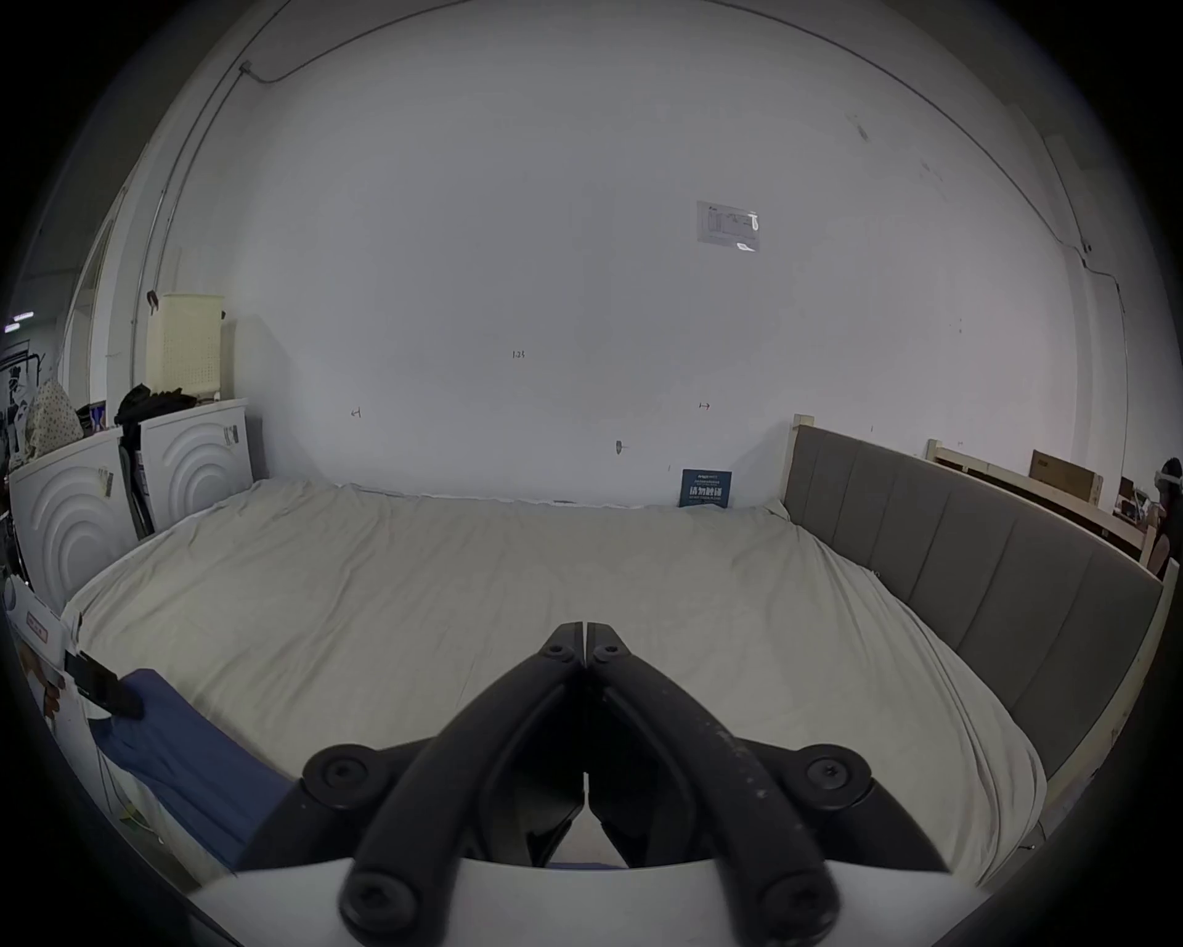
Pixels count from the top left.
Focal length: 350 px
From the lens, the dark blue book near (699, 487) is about 117.0 centimetres away.
